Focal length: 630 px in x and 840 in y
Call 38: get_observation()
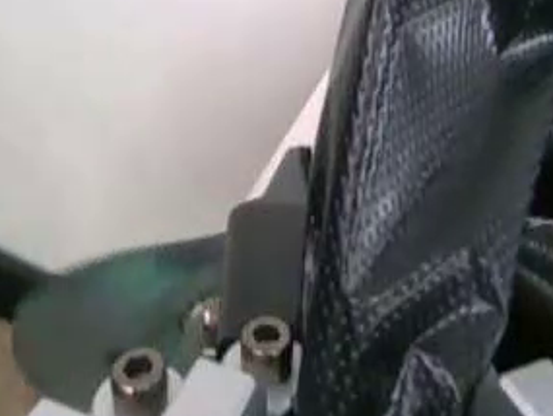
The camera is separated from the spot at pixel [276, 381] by 9 cm.
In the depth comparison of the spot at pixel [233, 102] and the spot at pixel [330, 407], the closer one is the spot at pixel [330, 407].
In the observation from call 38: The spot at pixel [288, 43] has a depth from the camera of 39 cm.
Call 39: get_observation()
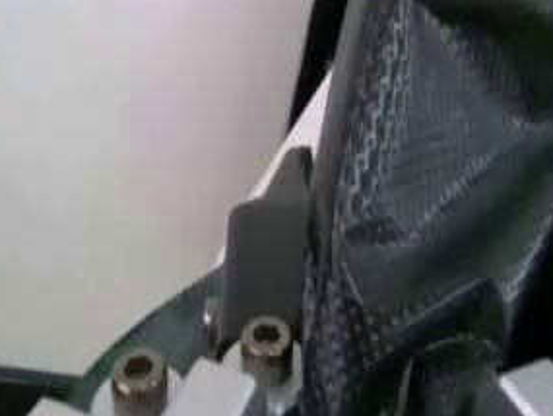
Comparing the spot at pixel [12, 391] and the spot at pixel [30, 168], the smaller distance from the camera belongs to the spot at pixel [30, 168].
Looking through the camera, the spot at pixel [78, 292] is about 48 cm away.
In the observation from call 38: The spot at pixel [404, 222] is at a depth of 9 cm.
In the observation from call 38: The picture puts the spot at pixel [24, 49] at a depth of 38 cm.
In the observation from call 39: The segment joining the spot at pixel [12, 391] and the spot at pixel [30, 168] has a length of 15 cm.
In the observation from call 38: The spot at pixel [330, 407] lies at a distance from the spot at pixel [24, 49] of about 36 cm.
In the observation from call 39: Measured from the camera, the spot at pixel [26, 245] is 46 cm away.
